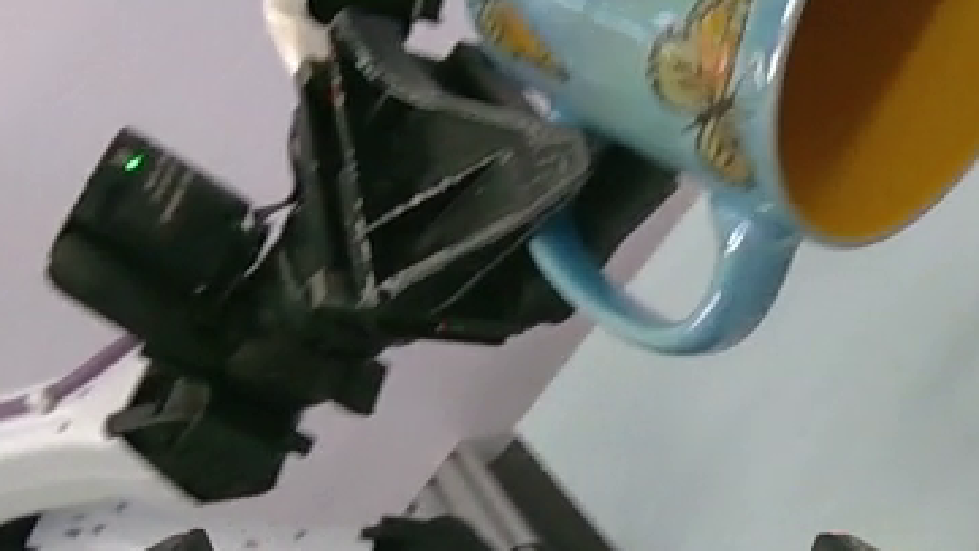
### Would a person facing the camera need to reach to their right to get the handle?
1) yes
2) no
2) no

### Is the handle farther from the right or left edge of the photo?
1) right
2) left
2) left

